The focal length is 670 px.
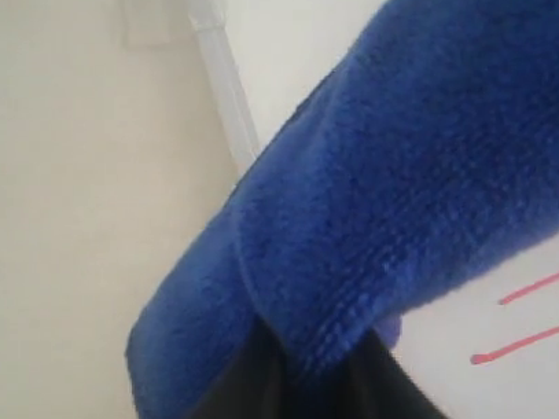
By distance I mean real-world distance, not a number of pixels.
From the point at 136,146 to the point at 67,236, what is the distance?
0.168ft

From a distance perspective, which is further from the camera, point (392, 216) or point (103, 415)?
point (103, 415)

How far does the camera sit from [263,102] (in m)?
0.306

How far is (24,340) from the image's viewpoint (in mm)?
304

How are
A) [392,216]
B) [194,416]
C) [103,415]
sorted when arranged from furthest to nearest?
[103,415] > [392,216] > [194,416]

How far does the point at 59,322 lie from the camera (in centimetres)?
30.3

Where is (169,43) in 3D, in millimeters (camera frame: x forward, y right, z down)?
(326, -52, -79)

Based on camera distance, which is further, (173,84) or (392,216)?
(173,84)

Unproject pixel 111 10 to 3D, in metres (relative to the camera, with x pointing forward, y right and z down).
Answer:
(0.337, -0.081, -0.097)

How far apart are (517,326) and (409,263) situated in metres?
0.179

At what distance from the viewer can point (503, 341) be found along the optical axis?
263 mm

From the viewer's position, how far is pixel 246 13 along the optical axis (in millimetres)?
318

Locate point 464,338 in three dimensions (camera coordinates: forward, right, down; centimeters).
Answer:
(26.6, 7.4, 5.1)

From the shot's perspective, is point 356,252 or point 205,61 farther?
point 205,61

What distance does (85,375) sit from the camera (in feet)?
0.966

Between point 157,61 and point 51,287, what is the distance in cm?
11.5

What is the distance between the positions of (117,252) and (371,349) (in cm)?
22.2

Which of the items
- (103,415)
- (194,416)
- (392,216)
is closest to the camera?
(194,416)

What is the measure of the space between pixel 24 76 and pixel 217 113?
0.100 metres

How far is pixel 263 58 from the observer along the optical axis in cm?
31.1

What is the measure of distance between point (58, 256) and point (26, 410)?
67mm

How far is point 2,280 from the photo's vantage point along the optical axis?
31.3 cm

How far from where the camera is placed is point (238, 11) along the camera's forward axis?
0.319 meters
